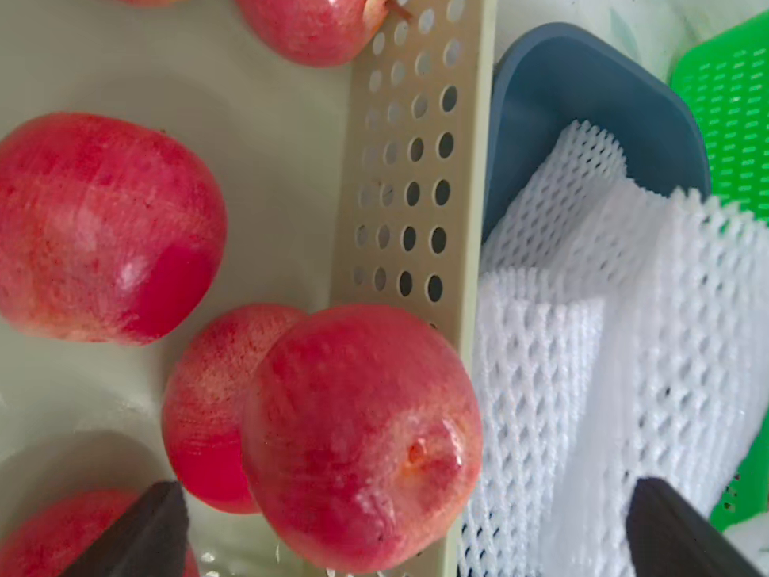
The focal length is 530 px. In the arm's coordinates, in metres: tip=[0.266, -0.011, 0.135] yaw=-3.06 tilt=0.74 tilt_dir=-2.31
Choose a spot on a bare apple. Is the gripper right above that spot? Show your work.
Bare apple: at (361, 434)
Spot straight below the gripper: (356, 465)
Gap right in the image ≈ 0.001 m
Gap up in the image ≈ 0.005 m
Image right, in the arm's axes = (cos(yaw), sin(yaw)) = (cos(-3.06), sin(-3.06)) = (-0.997, -0.082)
Image up, in the arm's axes = (-sin(yaw), cos(yaw)) = (0.082, -0.997)
Move = gap right * image right + gap up * image up = 0.001 * (-0.997, -0.082) + 0.005 * (0.082, -0.997) = (-0.001, -0.005) m
Target = tip + move = (0.266, -0.011) + (-0.001, -0.005) = (0.265, -0.016) m
Length of the move = sqrt((-0.001)^2 + (-0.005)^2) = 0.005 m
Lined up (within 0.02 m)? 0.005 < 0.02, so yes
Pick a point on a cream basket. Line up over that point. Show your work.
Cream basket: at (415, 165)
Spot straight below the gripper: (356, 465)
Gap right in the image ≈ 0.053 m
Gap up in the image ≈ 0.067 m
Image right, in the arm's axes = (cos(yaw), sin(yaw)) = (cos(-3.06), sin(-3.06)) = (-0.997, -0.082)
Image up, in the arm's axes = (-sin(yaw), cos(yaw)) = (0.082, -0.997)
Move = gap right * image right + gap up * image up = 0.053 * (-0.997, -0.082) + 0.067 * (0.082, -0.997) = (-0.047, -0.071) m
Target = tip + move = (0.266, -0.011) + (-0.047, -0.071) = (0.219, -0.082) m
Length of the move = sqrt((-0.047)^2 + (-0.071)^2) = 0.085 m
Lined up before moving (within 0.02 m)? 0.085 >= 0.02, so no
